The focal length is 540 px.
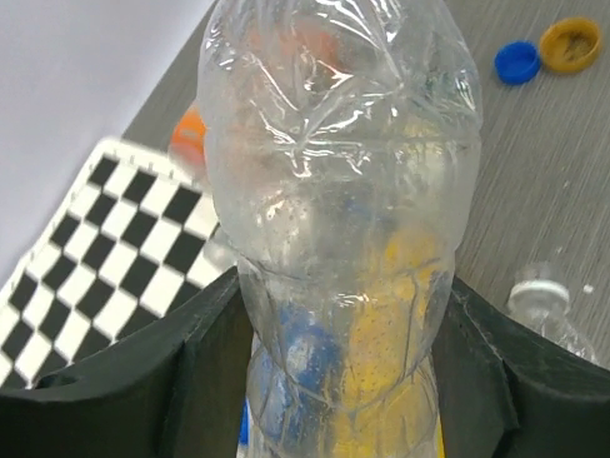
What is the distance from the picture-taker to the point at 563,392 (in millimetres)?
64

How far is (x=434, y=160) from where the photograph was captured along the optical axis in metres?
0.095

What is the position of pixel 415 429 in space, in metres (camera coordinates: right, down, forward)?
(0.024, 0.044, 0.117)

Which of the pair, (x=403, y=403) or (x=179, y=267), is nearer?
(x=403, y=403)

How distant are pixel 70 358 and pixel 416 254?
1.544 feet

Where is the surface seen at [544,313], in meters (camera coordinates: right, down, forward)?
(0.125, 0.044, 0.273)

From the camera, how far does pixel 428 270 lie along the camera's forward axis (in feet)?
0.337

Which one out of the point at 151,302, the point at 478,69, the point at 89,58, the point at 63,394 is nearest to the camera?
the point at 63,394

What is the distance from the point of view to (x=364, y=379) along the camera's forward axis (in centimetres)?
10.6

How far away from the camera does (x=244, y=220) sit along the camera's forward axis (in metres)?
0.101

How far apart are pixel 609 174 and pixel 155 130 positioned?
447 mm

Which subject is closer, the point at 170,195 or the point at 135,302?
the point at 135,302

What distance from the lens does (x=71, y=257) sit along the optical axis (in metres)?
0.565

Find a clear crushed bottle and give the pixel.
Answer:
(338, 139)

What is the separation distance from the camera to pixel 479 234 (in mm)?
342

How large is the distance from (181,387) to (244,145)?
0.137 ft

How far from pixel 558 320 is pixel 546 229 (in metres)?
0.070

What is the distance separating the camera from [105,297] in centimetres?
50.9
